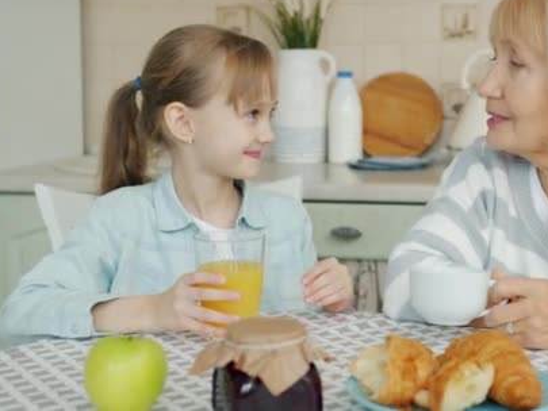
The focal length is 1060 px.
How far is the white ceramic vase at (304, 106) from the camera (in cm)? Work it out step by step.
Edges: (308, 48), (303, 163)
Actual size: about 30.6 cm
Apparent size = sqrt((308 - 303)^2 + (163 - 48)^2) = 115 px
Depth = focal length * actual size / apparent size = 1060 * 30.6 / 115 = 282.1 cm
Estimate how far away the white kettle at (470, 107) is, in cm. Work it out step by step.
Edges: (484, 48), (465, 147)
Actual size: about 25.9 cm
Apparent size = sqrt((484 - 465)^2 + (147 - 48)^2) = 101 px
Depth = focal length * actual size / apparent size = 1060 * 25.9 / 101 = 271.8 cm
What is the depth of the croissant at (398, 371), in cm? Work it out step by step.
Edges: (419, 340), (372, 400)
Actual size: about 7.1 cm
Apparent size = sqrt((419 - 372)^2 + (400 - 340)^2) = 76 px
Depth = focal length * actual size / apparent size = 1060 * 7.1 / 76 = 99.0 cm
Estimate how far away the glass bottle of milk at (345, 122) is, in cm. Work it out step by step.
Edges: (345, 70), (345, 163)
Actual size: about 24.7 cm
Apparent size = 163 - 70 = 93 px
Depth = focal length * actual size / apparent size = 1060 * 24.7 / 93 = 281.5 cm
